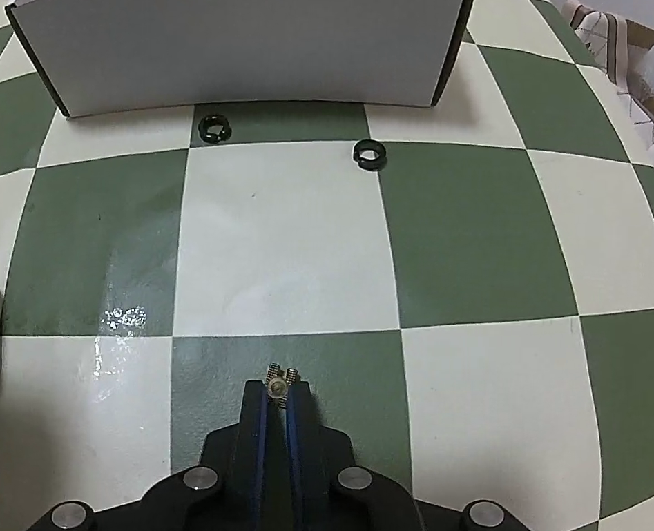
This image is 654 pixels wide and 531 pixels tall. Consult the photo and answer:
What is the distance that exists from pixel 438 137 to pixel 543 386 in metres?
0.112

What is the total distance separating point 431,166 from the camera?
17.3cm

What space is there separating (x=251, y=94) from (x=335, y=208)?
67 mm

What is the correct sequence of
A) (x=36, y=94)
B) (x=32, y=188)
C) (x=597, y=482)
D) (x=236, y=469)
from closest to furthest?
1. (x=236, y=469)
2. (x=597, y=482)
3. (x=32, y=188)
4. (x=36, y=94)

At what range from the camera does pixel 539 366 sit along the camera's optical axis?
0.459 feet

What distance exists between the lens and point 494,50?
21.6 centimetres

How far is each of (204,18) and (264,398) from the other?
13.5cm

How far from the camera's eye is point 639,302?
0.508 feet

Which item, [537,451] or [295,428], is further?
[537,451]

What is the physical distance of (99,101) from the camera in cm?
16.7

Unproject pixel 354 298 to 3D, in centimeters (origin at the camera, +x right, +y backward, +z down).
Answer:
(1.0, -14.6, 1.1)

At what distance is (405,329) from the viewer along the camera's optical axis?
0.142 m

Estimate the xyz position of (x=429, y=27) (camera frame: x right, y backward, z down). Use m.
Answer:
(0.042, -0.145, -0.093)

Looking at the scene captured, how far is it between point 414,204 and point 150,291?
105mm

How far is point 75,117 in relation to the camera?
0.174 m

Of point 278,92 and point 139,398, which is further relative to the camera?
point 278,92

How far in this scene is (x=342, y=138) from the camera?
175 millimetres

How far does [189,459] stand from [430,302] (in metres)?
0.097

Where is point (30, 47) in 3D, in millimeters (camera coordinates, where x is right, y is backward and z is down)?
(-121, -130, -95)

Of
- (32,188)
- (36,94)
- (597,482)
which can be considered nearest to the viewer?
(597,482)

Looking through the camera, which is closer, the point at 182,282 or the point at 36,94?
the point at 182,282

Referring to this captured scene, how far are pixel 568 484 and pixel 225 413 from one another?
12.6cm

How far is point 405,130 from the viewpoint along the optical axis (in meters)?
0.180
